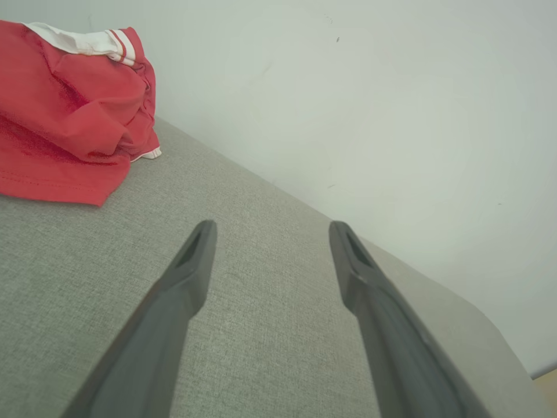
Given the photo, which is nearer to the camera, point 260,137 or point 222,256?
point 222,256

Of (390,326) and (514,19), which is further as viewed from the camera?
(514,19)

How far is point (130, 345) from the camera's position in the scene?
0.190 feet

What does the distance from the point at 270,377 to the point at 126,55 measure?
0.341m

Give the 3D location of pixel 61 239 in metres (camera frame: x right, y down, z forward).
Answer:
(-0.157, 0.022, 0.191)

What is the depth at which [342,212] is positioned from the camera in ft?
2.360

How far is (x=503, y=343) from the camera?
0.567 m

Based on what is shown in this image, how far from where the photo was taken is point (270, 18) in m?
0.519

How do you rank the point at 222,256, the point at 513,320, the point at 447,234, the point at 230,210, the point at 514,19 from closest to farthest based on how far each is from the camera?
the point at 222,256 < the point at 230,210 < the point at 514,19 < the point at 447,234 < the point at 513,320

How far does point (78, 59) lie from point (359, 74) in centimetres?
48.5

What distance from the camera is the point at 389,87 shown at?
0.582 m

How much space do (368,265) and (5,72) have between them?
0.280m

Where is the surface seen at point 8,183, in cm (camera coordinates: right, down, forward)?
(-19.1, -1.9, 18.3)

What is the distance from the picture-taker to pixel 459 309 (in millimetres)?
558

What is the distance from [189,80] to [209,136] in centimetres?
11.5

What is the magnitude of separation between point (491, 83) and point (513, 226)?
0.393 metres

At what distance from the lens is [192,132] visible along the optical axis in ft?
2.016

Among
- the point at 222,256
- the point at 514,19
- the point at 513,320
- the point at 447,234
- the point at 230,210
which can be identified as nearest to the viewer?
the point at 222,256

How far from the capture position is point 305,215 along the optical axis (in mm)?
456

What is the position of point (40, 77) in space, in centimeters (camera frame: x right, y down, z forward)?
(-19.6, -10.9, 21.9)

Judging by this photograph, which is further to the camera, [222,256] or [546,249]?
[546,249]

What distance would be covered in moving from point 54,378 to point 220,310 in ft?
0.374

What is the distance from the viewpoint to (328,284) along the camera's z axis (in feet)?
1.090
